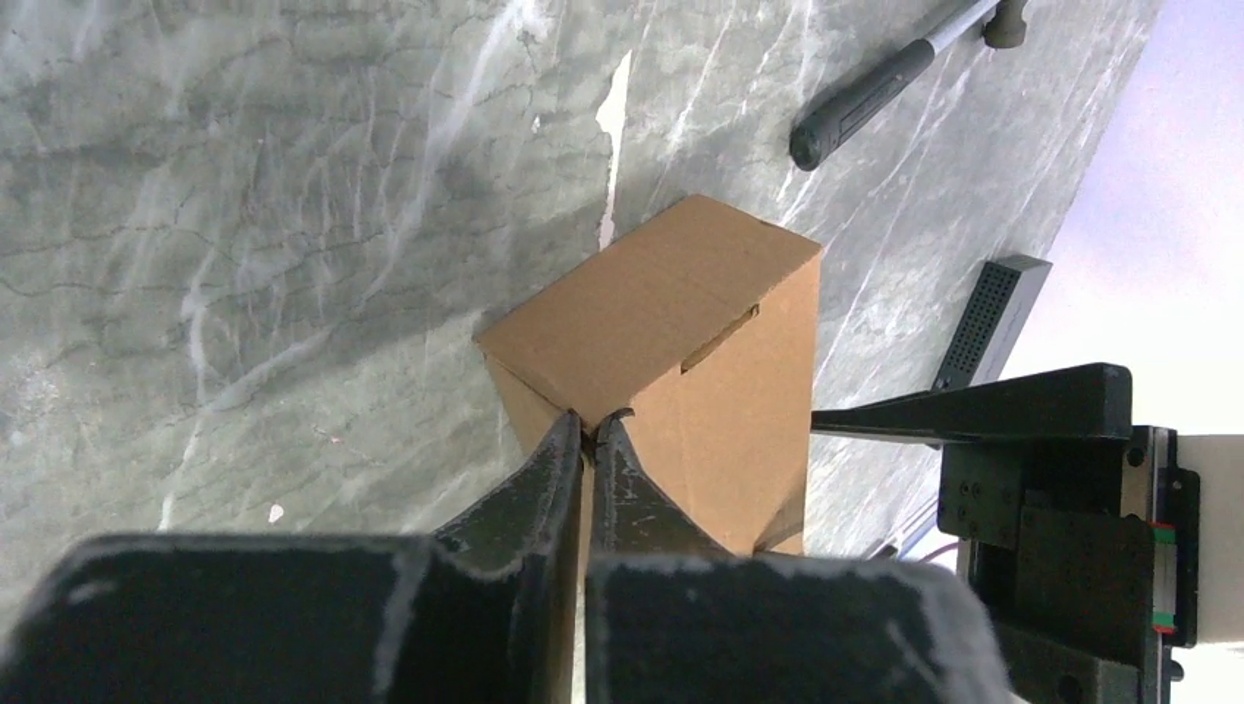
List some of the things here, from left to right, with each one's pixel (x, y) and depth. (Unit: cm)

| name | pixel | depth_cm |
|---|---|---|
| brown cardboard box | [699, 321] | 16.5 |
| hammer with black handle | [844, 113] | 23.2 |
| black rectangular speaker | [1005, 292] | 47.3 |

